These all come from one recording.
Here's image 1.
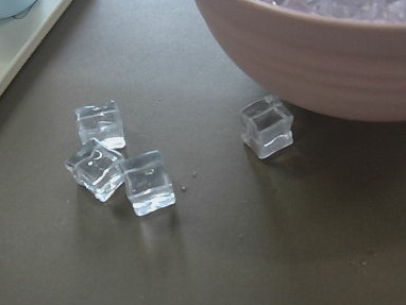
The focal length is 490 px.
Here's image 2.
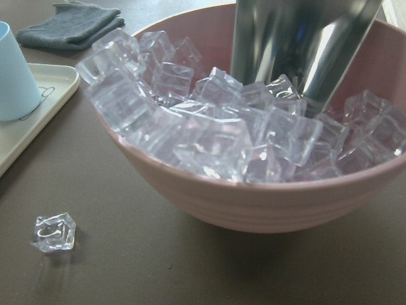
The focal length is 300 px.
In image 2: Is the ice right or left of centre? left
